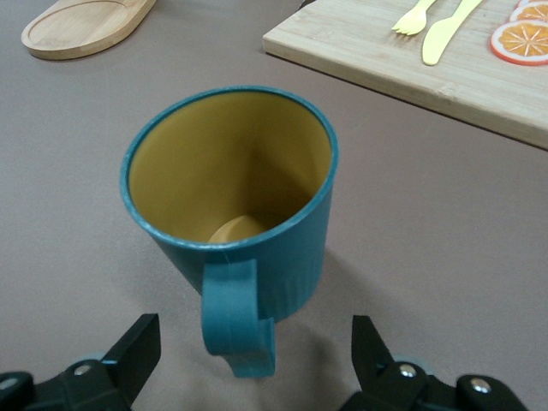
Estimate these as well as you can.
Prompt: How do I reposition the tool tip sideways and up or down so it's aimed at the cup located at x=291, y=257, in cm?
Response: 1.6 cm right and 4.9 cm up.

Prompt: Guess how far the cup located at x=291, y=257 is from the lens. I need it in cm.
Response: 11.9 cm.

